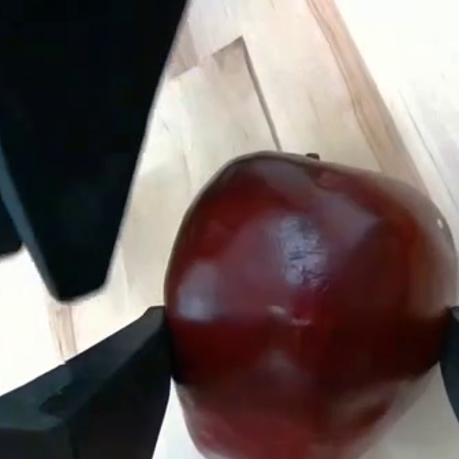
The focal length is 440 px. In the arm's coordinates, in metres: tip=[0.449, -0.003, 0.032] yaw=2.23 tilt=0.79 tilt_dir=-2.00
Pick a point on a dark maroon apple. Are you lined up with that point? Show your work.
Dark maroon apple: at (303, 314)
Spot straight below the gripper: (308, 327)
Offset right in the image ≈ 0.008 m
Offset up in the image ≈ -0.003 m
Image right, in the arm's axes = (cos(yaw), sin(yaw)) = (cos(2.23), sin(2.23)) = (-0.612, 0.790)
Image up, in the arm's axes = (-sin(yaw), cos(yaw)) = (-0.790, -0.612)
Move = offset right * image right + offset up * image up = 0.008 * (-0.612, 0.790) + (-0.003) * (-0.790, -0.612) = (-0.003, 0.008) m
Goal = tip + move = (0.449, -0.003) + (-0.003, 0.008) = (0.446, 0.005) m
Distance to move = sqrt((-0.003)^2 + 0.008^2) = 0.009 m
Lined up (within 0.02 m)? 0.009 < 0.02, so yes
